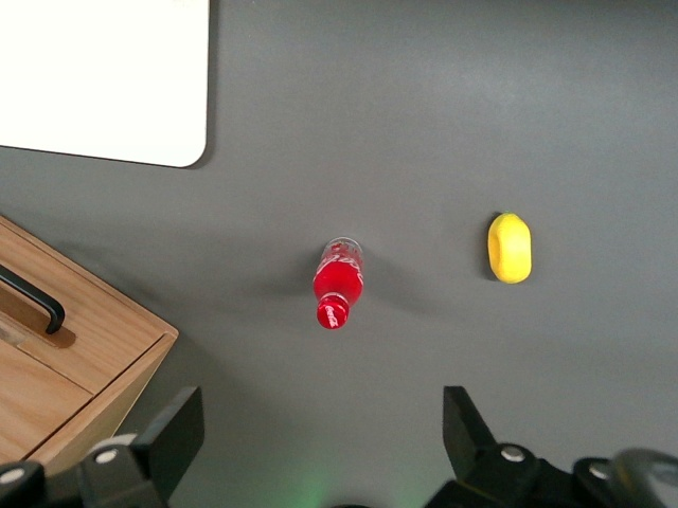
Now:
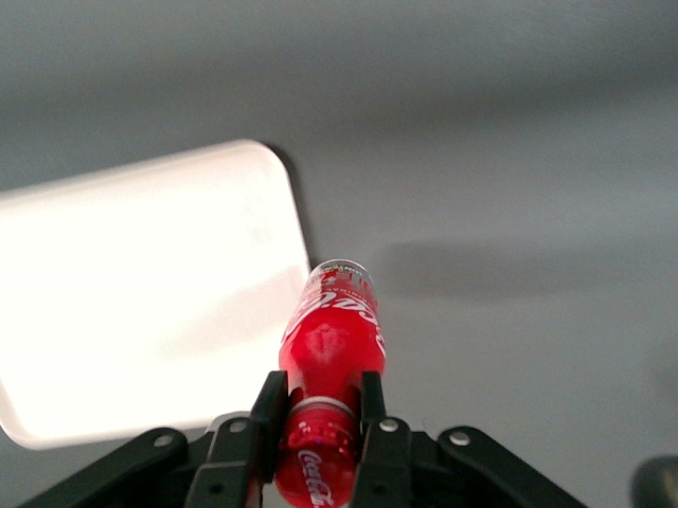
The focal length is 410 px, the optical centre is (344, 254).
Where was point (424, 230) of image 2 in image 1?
[305, 38]
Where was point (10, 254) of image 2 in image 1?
out of view
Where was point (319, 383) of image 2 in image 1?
moved
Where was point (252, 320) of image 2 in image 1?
[152, 73]
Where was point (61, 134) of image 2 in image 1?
out of view
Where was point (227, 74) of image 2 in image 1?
out of view
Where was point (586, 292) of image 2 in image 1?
[413, 131]
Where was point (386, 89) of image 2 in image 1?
out of view
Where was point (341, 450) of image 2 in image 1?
moved
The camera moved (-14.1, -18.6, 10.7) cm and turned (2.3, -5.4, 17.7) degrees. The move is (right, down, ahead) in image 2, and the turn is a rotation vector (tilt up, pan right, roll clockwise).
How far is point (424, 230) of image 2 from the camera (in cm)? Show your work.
Same point in image 1: (305, 38)
Lens distortion: small
With the camera's turn undone = (305, 38) rotated by (-2.3, 5.4, -17.7) degrees = (284, 76)
Disparity in y = 76 - 230 = -154 px
Pixels from centre = 76 - 254 = -178 px
Depth = (focal length · move down - pixels from centre · move ahead) / disparity = (410 · (-18.6) - (-178) · 10.7) / (-154) = (-7626 - (-1904.6)) / (-154) = -5721.4 / (-154) = 37.2 cm
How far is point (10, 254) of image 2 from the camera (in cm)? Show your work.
Same point in image 1: out of view, so can't triangulate
Depth by eye ≈ 39.3 cm
